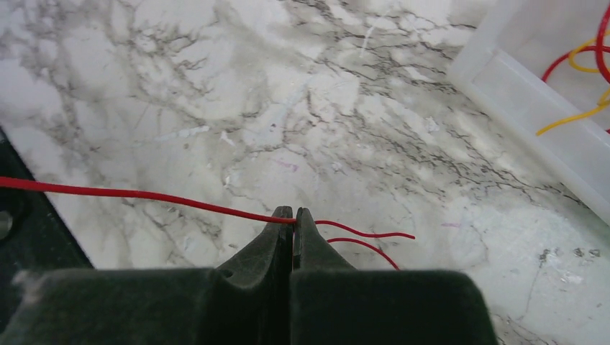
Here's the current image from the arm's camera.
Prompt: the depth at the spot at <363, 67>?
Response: About 22.6 cm

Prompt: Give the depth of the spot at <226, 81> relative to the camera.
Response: About 26.7 cm

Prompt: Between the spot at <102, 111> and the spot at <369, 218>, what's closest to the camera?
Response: The spot at <369, 218>

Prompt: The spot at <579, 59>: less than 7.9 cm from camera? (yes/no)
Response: No

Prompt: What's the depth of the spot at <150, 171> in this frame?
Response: About 28.1 cm

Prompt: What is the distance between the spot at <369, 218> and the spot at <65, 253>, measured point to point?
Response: About 30.1 cm

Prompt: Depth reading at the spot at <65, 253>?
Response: About 30.5 cm

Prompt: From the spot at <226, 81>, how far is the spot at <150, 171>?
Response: About 10.7 cm

